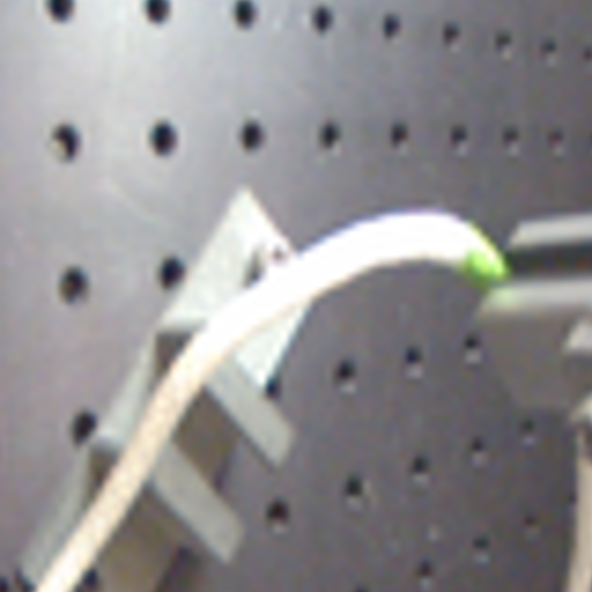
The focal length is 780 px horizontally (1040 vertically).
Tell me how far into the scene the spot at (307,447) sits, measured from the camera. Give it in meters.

0.209 meters

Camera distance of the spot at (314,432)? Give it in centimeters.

21.0 centimeters

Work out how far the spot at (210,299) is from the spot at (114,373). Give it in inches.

1.1 inches

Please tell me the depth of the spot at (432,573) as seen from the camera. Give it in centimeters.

23.5 centimeters

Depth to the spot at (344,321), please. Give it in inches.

8.5 inches

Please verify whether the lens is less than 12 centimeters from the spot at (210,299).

no

